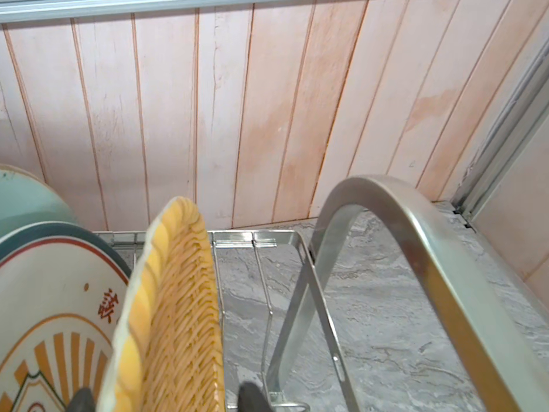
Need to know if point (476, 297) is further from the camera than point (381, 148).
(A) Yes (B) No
(B)
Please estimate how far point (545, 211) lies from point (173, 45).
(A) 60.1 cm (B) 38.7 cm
(A)
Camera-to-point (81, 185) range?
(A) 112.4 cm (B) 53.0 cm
(B)
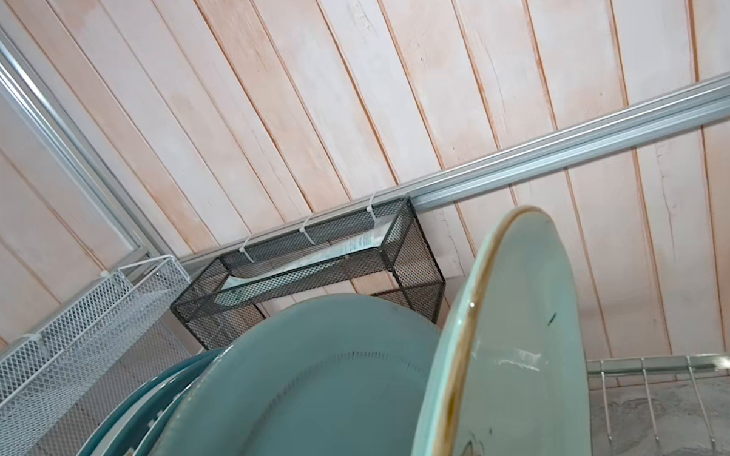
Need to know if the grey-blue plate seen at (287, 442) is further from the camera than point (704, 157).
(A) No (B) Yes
(A)
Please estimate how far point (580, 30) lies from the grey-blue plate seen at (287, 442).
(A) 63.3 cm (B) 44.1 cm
(B)
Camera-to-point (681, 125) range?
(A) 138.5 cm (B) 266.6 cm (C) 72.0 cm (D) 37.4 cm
(D)
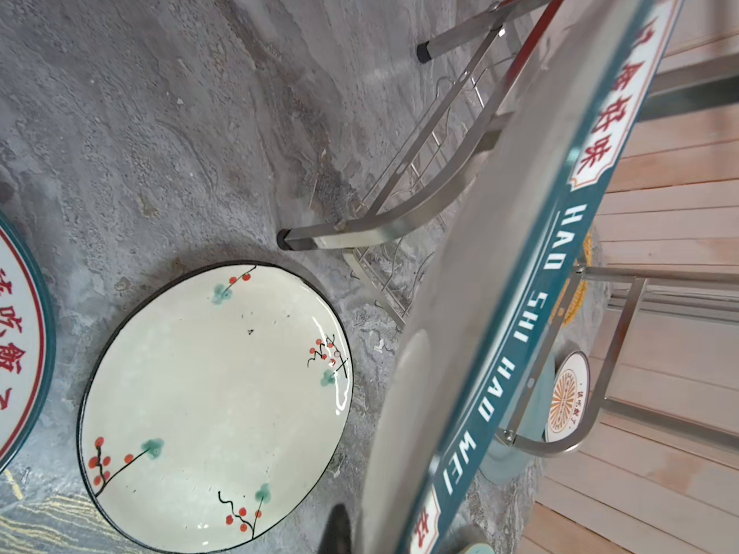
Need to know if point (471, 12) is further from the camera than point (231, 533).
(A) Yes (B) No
(A)
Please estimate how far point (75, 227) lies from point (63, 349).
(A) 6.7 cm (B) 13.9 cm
(A)
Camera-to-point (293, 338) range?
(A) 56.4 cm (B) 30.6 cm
(B)
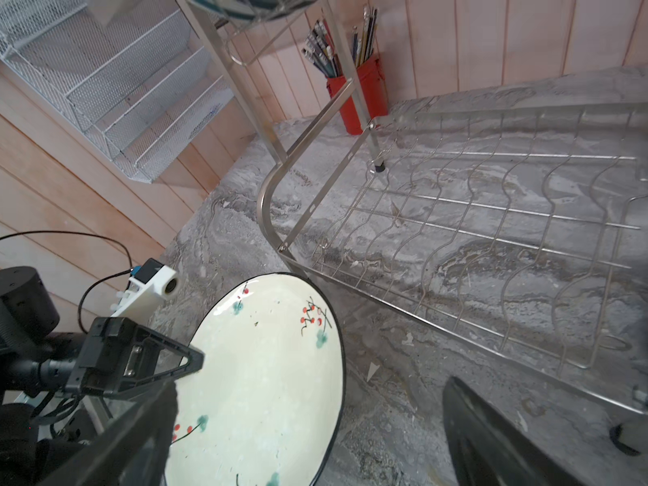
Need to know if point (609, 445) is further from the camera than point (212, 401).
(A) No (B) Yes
(A)
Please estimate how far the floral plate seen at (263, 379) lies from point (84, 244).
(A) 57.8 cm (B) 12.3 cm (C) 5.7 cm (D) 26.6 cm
(A)
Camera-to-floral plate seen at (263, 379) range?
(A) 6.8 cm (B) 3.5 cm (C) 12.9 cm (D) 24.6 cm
(D)
